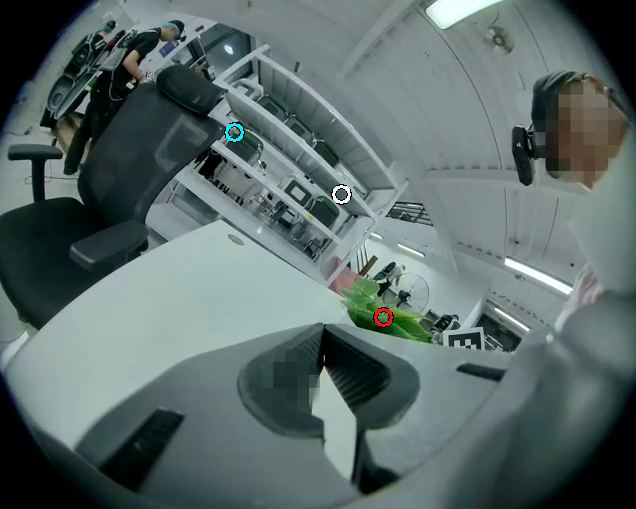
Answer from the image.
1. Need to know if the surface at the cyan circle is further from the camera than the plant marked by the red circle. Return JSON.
{"answer": true}
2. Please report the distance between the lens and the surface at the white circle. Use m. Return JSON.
{"answer_m": 1.516}
